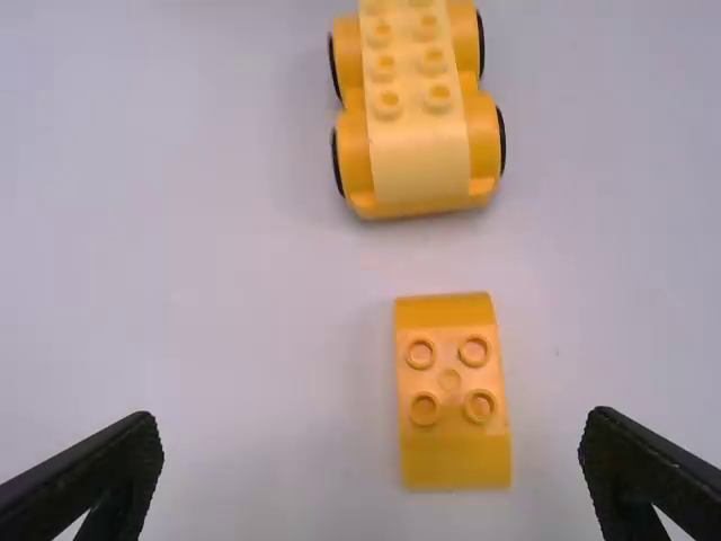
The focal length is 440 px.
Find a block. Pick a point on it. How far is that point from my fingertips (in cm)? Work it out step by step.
Where the fingertips would meet: at (372, 434), depth ≈ 9.5 cm
Block: at (453, 445), depth ≈ 12.3 cm
Forward = object depth − fingertip depth = 12.3 − 9.5 = 2.8 cm
Right of the fingertips ≈ 2.3 cm
Down from the fingertips ≈ 1.4 cm
Straight-line distance = √(forward² + right² + down²) = √(2.8² + 2.3² + 1.4²) = 3.9 cm
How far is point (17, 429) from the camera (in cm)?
16.4
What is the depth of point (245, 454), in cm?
15.0
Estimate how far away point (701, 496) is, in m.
0.06
